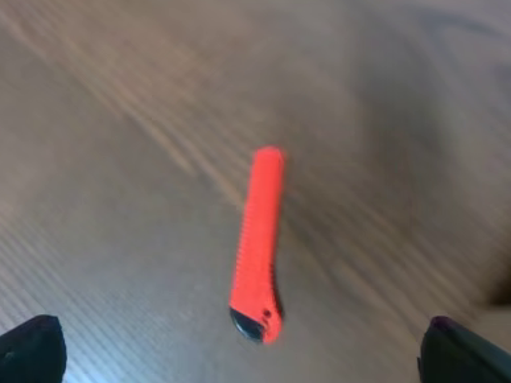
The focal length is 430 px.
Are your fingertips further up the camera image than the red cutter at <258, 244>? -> No.
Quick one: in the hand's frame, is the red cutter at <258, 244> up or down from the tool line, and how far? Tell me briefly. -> Go 4.0 inches down.
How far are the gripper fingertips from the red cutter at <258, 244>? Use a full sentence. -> The gap between the jaw tips and the red cutter at <258, 244> is about 8.6 inches.
